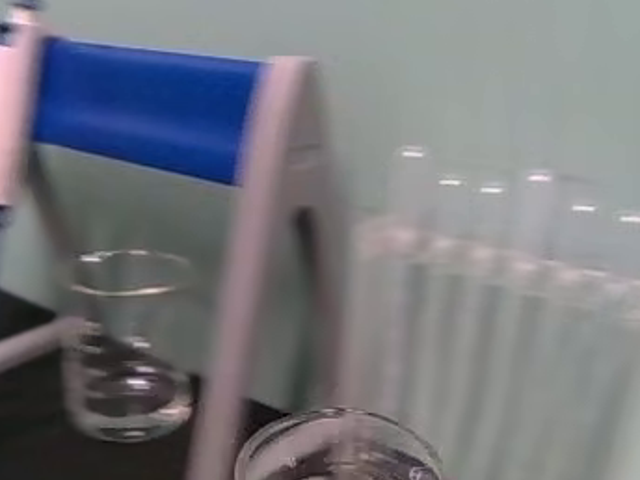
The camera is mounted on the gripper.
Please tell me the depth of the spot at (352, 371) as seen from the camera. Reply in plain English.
The distance from the camera to the spot at (352, 371) is 431 millimetres.
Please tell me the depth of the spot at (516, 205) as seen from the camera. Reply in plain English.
The distance from the camera to the spot at (516, 205) is 371 millimetres.
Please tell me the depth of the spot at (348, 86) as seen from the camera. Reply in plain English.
The distance from the camera to the spot at (348, 86) is 473 millimetres.
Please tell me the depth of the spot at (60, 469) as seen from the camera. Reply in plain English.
The distance from the camera to the spot at (60, 469) is 471 millimetres.
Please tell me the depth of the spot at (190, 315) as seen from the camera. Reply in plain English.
The distance from the camera to the spot at (190, 315) is 607 millimetres.
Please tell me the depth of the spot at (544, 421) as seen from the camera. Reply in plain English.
The distance from the camera to the spot at (544, 421) is 440 millimetres.
